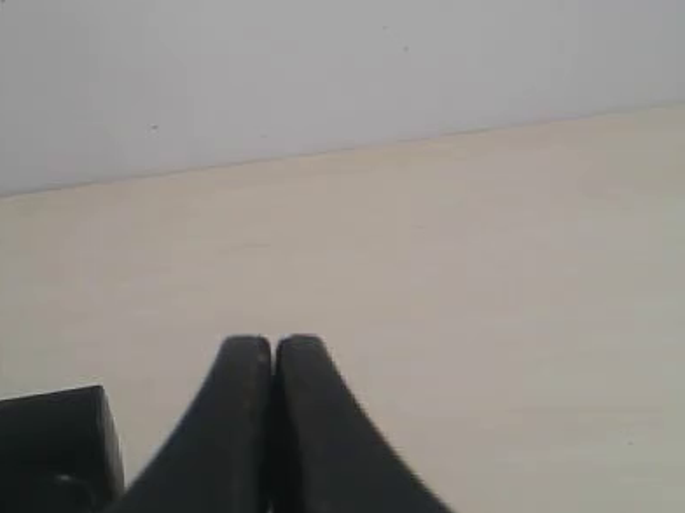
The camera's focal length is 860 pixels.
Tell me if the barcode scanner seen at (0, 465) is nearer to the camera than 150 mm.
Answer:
no
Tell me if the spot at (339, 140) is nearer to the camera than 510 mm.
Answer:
no
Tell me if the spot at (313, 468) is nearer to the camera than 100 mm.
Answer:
yes
